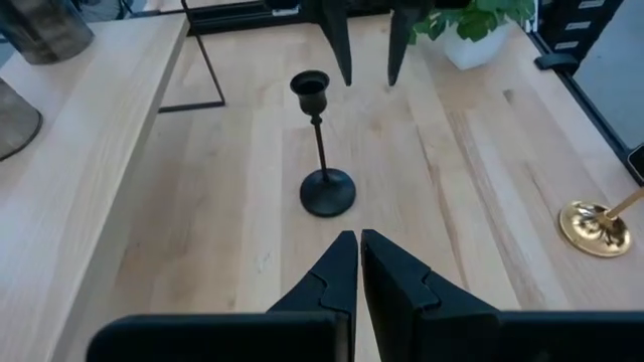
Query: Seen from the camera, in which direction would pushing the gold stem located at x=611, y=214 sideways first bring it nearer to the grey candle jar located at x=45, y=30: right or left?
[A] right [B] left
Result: [B] left
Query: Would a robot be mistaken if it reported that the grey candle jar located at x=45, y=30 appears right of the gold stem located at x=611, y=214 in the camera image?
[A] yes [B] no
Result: [A] yes
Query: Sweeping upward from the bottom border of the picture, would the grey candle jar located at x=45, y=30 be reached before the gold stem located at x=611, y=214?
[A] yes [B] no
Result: [B] no
